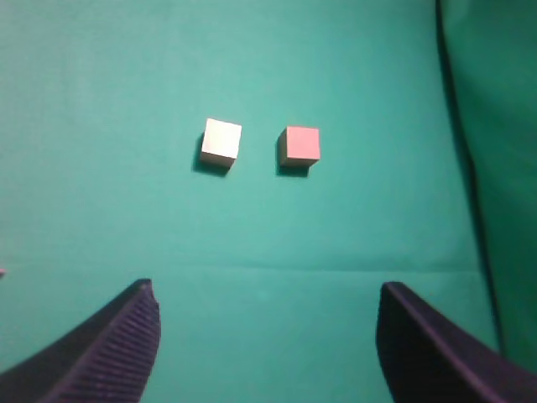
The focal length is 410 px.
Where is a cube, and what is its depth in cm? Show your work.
Position in the image: (222, 134)
Edge pixels: (216, 164), (225, 123)
Apparent span = sqrt((225 - 216)**2 + (164 - 123)**2) = 42 px
Physical span ~ 3.8 cm
Distance = focal length * physical span / apparent span = 410 * 3.8 / 42 = 37.1 cm
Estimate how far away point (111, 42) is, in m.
0.375
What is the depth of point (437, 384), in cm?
8.3
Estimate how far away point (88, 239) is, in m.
0.337
